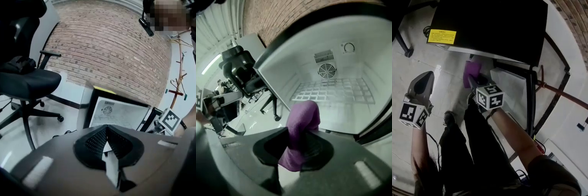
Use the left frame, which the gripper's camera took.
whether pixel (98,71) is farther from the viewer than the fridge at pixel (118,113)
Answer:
yes
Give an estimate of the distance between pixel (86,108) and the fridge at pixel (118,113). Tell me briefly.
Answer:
Approximately 39.6 centimetres.
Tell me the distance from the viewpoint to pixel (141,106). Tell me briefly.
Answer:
26.2 centimetres.
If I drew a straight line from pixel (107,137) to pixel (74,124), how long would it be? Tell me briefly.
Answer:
That's roughly 60.9 centimetres.
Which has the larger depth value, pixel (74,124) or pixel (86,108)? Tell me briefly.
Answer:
I'd go with pixel (74,124).
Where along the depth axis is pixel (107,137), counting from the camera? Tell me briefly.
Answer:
Roughly 9.9 centimetres.
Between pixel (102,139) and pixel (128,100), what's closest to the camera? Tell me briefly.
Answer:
That's pixel (102,139).
